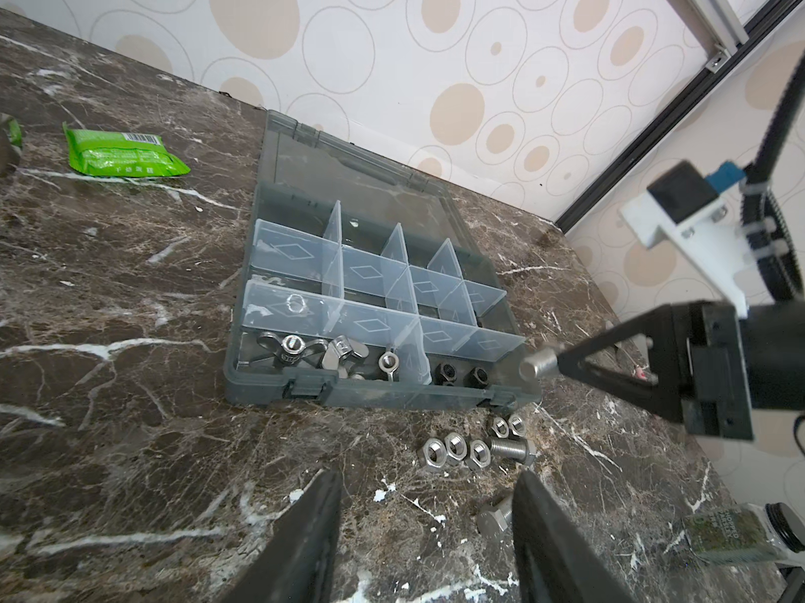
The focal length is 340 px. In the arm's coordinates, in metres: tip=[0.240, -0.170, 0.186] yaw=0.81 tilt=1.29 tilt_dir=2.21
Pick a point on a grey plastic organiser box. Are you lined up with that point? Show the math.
Grey plastic organiser box: pixel (366, 265)
Going straight down, the gripper lands at: (269, 584)
Gap right in the image ≈ 0.014 m
Gap up in the image ≈ 0.235 m
Image right, in the arm's axes = (cos(yaw), sin(yaw)) = (cos(0.81), sin(0.81)) = (0.689, 0.724)
Image up, in the arm's axes = (-sin(yaw), cos(yaw)) = (-0.724, 0.689)
Move = gap right × image right + gap up × image up = 0.014 × (0.689, 0.724) + 0.235 × (-0.724, 0.689) = (-0.160, 0.172) m
Target = tip + move = (0.240, -0.170) + (-0.160, 0.172) = (0.080, 0.002) m
Length of the move = √((-0.160)² + 0.172²) = 0.235 m
Lined up (within 0.02 m)? 0.235 ≥ 0.02, so no
